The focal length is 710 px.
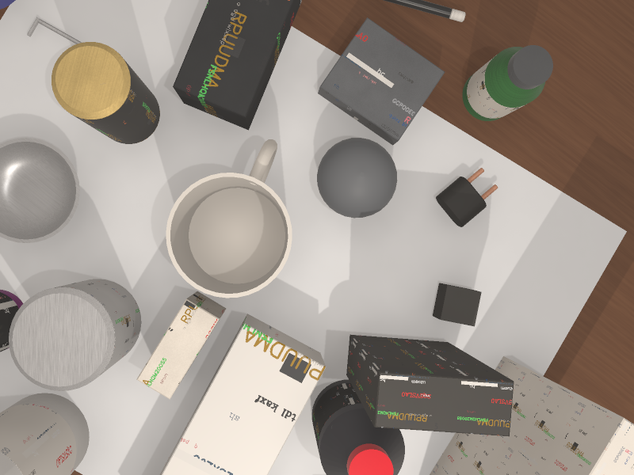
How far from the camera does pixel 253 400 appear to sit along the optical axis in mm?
546

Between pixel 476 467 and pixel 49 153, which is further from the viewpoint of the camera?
pixel 49 153

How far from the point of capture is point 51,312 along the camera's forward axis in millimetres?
498

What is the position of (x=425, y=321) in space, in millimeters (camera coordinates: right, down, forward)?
(96, 75, 626)

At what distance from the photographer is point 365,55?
593mm

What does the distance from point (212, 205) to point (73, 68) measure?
176 mm

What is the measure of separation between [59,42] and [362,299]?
343 mm

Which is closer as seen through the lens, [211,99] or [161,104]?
[211,99]

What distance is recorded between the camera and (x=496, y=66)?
0.55 m

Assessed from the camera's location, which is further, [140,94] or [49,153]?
[49,153]

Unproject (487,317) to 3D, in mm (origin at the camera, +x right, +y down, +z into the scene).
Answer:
(152, 72, 629)

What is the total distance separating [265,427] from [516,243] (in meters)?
0.27

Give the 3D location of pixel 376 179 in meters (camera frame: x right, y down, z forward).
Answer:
(0.047, -0.046, 0.558)

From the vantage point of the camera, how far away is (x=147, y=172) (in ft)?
2.00

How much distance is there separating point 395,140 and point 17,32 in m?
0.34

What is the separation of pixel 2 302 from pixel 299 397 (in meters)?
0.25

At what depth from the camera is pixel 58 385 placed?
49.8 cm

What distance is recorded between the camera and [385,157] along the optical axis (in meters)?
0.57

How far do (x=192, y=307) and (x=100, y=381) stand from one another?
0.455 ft

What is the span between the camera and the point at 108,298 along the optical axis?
531mm

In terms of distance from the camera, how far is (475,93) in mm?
589
